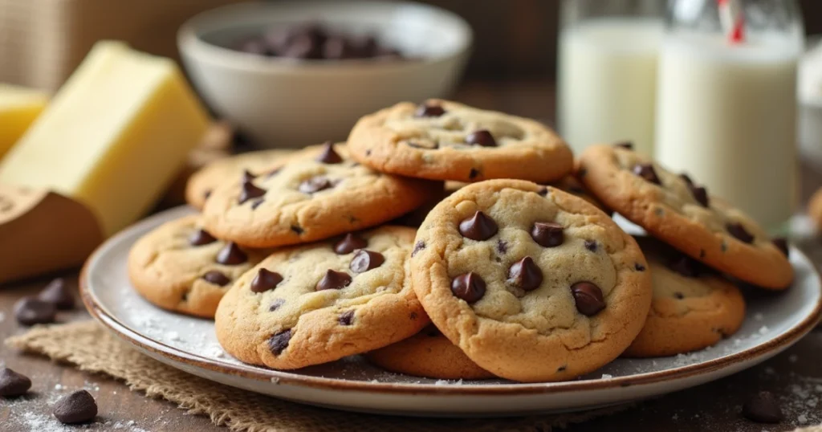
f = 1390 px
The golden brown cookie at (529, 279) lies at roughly 0.41m from the camera.
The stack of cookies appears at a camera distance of 0.42m.
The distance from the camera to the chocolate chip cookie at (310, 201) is 0.45m.
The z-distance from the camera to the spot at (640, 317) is 0.42m.
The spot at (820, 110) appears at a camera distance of 0.64m.
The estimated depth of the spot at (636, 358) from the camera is 0.43m.
